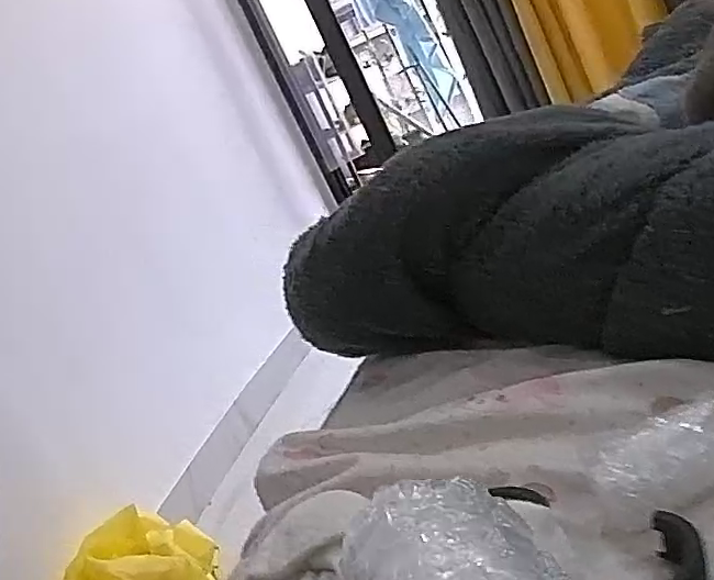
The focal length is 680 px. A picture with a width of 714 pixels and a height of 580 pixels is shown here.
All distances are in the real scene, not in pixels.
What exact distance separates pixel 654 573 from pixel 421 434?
0.546ft

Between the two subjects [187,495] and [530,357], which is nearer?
[530,357]

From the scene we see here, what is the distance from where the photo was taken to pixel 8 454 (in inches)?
44.83

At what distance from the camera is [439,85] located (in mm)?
3262

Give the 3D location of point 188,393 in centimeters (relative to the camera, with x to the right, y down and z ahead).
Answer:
(-41.7, 23.2, 161.5)

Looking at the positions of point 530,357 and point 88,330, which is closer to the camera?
point 530,357

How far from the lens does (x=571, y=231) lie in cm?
35.9

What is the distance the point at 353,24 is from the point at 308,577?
10.554 ft

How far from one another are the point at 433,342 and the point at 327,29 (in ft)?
7.02

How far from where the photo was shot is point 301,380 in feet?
6.30

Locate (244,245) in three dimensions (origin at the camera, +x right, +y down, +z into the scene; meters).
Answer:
(-0.338, -0.143, 2.019)

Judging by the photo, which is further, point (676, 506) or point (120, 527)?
point (120, 527)

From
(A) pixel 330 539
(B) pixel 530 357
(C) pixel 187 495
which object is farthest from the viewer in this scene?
(C) pixel 187 495

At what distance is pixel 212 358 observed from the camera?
1.74 meters

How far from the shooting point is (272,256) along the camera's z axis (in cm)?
213.3

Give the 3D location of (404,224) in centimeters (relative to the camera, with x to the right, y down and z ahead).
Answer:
(2.9, -4.2, 43.0)

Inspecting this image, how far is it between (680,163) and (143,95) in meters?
1.76

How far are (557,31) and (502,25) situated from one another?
155 mm

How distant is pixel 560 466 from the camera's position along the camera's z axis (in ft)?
0.92

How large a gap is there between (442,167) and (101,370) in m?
1.19

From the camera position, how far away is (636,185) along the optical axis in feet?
1.08

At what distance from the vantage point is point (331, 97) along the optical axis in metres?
2.60

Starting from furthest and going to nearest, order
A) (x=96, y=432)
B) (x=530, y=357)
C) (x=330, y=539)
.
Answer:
(x=96, y=432)
(x=530, y=357)
(x=330, y=539)
